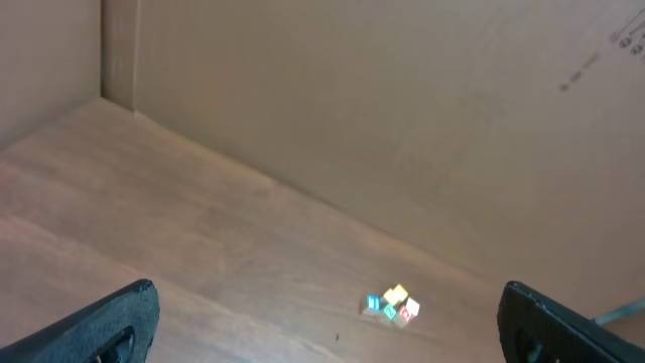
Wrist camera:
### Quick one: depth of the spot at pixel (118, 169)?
Close to 70.8 centimetres.

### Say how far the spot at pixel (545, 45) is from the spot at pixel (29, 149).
Straight line: 101.1 centimetres.

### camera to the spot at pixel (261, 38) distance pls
Approximately 68.1 centimetres.

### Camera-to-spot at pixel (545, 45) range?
It's 57.8 centimetres away.

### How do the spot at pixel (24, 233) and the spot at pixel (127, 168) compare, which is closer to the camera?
The spot at pixel (24, 233) is the nearer one.

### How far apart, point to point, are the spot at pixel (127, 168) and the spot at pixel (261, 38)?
Around 40.9 centimetres, point to point.

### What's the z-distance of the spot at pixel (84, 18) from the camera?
69.3 centimetres, roughly.

